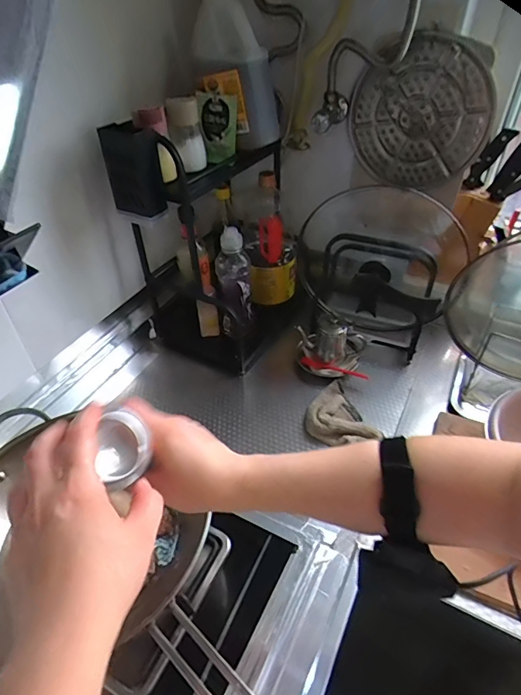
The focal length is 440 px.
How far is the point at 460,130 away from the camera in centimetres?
78.1

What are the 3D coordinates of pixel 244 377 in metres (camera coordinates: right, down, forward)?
(-0.034, 0.063, 0.926)

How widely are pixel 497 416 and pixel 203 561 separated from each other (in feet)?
1.69

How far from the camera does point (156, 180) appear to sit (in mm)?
700

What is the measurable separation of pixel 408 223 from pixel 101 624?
100.9cm

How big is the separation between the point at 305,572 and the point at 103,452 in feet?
1.44

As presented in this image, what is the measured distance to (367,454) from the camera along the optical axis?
0.34m

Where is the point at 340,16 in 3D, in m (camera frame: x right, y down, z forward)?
(0.128, -0.529, 0.703)

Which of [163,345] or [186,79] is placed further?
[163,345]

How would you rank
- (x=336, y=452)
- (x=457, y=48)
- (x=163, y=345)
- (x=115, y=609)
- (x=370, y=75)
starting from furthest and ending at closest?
1. (x=163, y=345)
2. (x=370, y=75)
3. (x=457, y=48)
4. (x=336, y=452)
5. (x=115, y=609)

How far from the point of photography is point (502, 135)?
0.80m

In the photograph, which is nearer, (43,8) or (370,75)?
(43,8)

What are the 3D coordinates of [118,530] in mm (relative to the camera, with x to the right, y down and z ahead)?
(-85, 110, 264)

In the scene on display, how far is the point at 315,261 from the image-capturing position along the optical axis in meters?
1.01

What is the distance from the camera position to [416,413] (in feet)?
2.80

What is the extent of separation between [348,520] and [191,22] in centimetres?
86.7

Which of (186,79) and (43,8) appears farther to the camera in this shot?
(186,79)

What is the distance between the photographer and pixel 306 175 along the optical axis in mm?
942

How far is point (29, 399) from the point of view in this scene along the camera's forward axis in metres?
0.77

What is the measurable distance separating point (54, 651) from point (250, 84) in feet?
2.63

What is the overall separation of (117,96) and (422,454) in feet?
2.61

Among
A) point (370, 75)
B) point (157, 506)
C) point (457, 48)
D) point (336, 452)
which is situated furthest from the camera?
point (370, 75)

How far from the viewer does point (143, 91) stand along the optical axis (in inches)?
33.19
